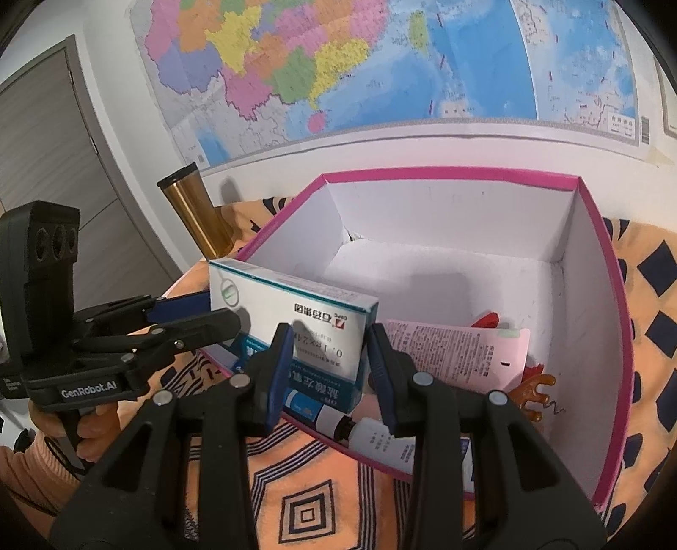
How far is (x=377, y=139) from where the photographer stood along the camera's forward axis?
290 millimetres

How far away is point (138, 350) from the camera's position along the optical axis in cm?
9.7

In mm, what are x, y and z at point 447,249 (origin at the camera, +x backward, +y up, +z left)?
(-281, 18, -139)

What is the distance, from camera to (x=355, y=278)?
30.7 centimetres

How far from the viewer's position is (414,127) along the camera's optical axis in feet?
0.826

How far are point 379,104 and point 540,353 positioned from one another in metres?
0.302

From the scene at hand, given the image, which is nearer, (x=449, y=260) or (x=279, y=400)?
(x=279, y=400)

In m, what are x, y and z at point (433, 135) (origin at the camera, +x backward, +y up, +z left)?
(-0.245, 0.143, -0.116)

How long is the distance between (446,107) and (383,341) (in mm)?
247

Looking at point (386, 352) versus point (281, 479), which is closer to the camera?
point (386, 352)

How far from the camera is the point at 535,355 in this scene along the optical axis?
0.511 ft

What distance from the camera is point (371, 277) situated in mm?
299

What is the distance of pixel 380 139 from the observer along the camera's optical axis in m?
0.288

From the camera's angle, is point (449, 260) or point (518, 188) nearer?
point (518, 188)

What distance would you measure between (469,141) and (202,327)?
290 millimetres

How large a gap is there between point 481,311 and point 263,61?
42.0 centimetres

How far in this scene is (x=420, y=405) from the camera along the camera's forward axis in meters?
0.069

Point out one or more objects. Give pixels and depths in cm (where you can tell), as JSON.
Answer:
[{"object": "grey door", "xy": [51, 169]}, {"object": "pink box", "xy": [609, 271]}, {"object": "pink leaflet", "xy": [457, 351], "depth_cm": 15.8}, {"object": "white tube", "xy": [372, 440], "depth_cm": 11.7}]
